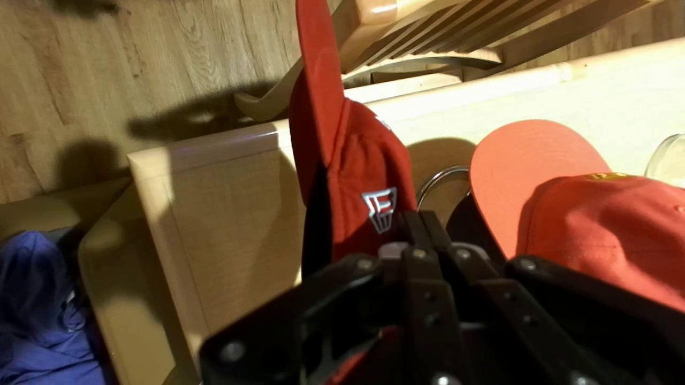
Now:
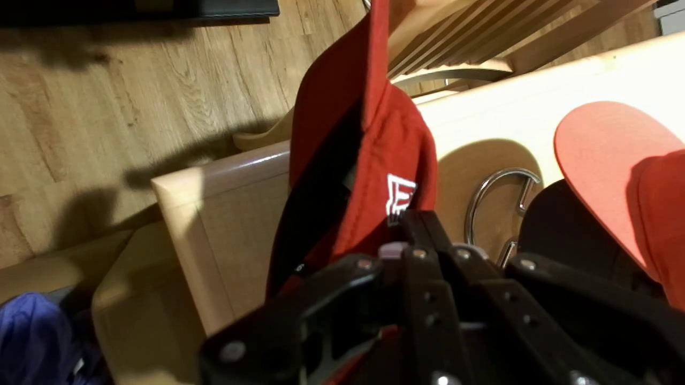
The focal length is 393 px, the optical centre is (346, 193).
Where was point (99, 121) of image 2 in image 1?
[106, 69]
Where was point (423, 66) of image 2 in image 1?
[409, 51]
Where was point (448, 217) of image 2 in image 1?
hidden
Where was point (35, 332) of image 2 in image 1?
[34, 266]
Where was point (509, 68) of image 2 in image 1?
[498, 59]
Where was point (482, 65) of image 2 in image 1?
[471, 54]
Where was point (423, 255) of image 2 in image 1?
on the gripper
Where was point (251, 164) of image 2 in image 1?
[214, 147]
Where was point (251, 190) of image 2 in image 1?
[212, 170]
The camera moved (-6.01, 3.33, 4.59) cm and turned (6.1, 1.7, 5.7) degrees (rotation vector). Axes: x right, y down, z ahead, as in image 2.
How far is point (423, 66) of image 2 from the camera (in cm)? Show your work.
Match in image 1: (409, 51)
Lens distortion: small
Corrected for the turn = (409, 51) rotated by (-6.1, -1.7, -5.7) degrees = (383, 92)
Disparity in x = 383 − 423 = -40 px
Pixels from centre = 383 − 346 = 37 px
Depth = (focal length × move right − pixels from centre × move ahead) / disparity = (393 × (-6.01) − 37 × 4.59) / (-40) = (-2361.93 − 169.83) / (-40) = -2531.76 / (-40) = 63.3 cm
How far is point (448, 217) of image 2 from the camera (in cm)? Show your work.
Match in image 1: hidden, so can't triangulate
Depth ≈ 41.3 cm
